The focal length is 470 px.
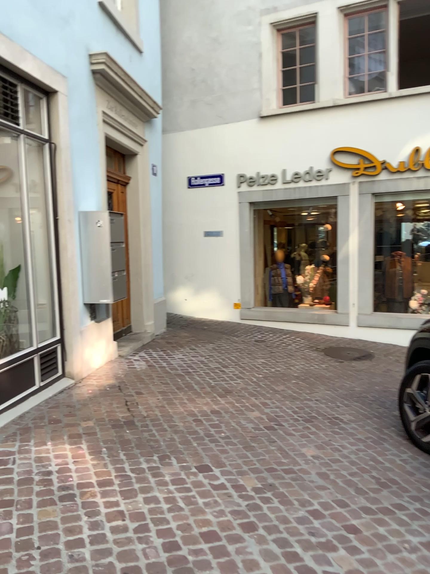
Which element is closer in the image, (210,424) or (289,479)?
(289,479)

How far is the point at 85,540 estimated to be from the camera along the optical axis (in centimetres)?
217

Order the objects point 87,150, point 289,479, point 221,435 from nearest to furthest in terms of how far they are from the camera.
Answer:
point 289,479 → point 221,435 → point 87,150

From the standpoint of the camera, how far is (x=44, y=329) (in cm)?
450

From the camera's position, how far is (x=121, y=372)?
193 inches

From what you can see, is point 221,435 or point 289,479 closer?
point 289,479

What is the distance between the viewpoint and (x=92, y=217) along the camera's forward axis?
4742mm

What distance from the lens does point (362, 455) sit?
3402 mm

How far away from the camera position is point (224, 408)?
4.09 meters

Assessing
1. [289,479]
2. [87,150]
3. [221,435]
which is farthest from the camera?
[87,150]

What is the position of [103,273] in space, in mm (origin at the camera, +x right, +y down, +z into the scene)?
(-1146, -119, 4820)

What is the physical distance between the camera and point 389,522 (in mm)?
2568

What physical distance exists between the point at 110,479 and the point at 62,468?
0.32 meters

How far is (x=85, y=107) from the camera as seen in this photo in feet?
16.1

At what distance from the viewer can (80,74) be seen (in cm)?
479

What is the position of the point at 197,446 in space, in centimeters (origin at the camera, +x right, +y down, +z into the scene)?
(-13, 111, 327)

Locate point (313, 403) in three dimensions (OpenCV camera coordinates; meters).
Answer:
(0.91, 1.10, 4.40)

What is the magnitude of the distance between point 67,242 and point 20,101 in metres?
1.26

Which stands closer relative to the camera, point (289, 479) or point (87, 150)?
point (289, 479)

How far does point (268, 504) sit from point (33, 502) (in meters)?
1.25

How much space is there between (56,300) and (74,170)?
1276 millimetres

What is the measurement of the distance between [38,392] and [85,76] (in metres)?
3.18

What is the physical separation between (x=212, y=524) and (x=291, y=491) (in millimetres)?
621
